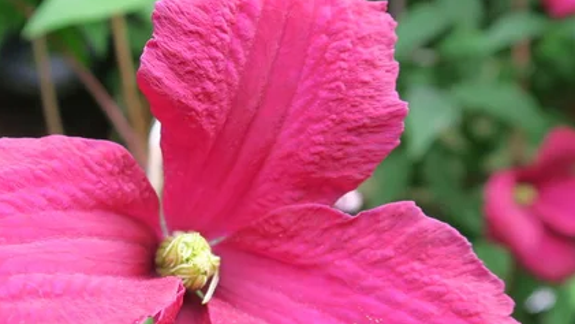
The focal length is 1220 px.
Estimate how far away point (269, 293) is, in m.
0.15
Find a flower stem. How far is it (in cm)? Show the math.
Position in the image: (47, 88)
Edges: (37, 37), (56, 134)
Span in pixels = √((56 − 37)² + (134 − 37)²) = 99 px
Real span ≈ 1.9 cm
Distance from the camera = focal length × real span ÷ span in pixels = 1220 × 1.9 ÷ 99 = 23.4 cm
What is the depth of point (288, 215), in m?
0.14
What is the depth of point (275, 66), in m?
0.14
